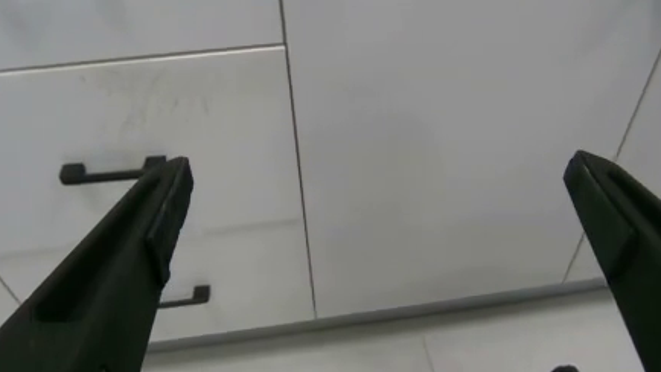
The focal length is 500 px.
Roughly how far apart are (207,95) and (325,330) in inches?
19.12

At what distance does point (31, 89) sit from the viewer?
0.47m

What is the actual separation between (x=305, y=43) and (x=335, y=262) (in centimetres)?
30.3

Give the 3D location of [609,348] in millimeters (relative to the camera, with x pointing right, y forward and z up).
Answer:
(457, 795, -266)

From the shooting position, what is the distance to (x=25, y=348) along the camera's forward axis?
0.242 feet

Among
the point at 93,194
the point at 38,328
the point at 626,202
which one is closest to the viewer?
the point at 38,328

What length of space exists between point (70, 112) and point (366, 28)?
289mm

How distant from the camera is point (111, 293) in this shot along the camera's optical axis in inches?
3.35

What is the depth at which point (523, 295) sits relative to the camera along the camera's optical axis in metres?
0.84

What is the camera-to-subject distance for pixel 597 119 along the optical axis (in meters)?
0.57

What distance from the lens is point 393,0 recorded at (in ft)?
1.48

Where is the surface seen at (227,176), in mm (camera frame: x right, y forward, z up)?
(-111, 549, 10)

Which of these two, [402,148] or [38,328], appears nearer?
[38,328]

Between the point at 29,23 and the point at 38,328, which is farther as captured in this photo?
the point at 29,23

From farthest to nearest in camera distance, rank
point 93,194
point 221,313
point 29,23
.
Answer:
1. point 221,313
2. point 93,194
3. point 29,23

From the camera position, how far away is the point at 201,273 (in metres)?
0.64

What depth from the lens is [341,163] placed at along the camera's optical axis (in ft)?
1.83

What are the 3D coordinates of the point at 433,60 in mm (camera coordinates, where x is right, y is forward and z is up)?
(101, 494, 123)

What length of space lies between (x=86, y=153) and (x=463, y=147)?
40.0cm

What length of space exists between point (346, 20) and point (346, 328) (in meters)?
0.54

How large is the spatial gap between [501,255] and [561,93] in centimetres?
25.2

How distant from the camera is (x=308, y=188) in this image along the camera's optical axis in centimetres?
57.4
